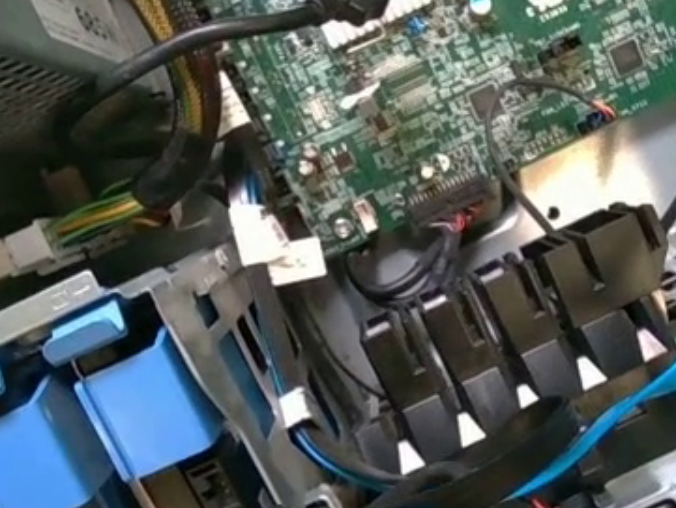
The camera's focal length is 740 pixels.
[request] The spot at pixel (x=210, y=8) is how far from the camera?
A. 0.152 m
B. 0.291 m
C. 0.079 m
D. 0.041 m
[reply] B
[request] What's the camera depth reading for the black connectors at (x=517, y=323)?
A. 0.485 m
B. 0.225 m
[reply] B
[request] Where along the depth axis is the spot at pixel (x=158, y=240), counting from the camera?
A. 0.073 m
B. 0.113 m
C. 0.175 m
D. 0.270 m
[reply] D
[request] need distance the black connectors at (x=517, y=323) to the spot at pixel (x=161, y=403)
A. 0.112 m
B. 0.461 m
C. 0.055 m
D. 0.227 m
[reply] A
